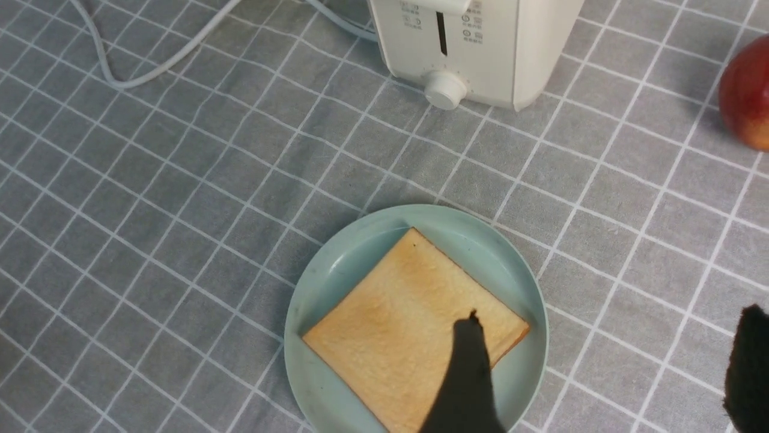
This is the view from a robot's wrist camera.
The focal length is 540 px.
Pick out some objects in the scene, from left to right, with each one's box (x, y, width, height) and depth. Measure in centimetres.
light green plate: [285, 204, 264, 229], 39.3 cm
toasted bread slice: [303, 228, 226, 205], 37.7 cm
white toaster: [368, 0, 216, 111], 36.6 cm

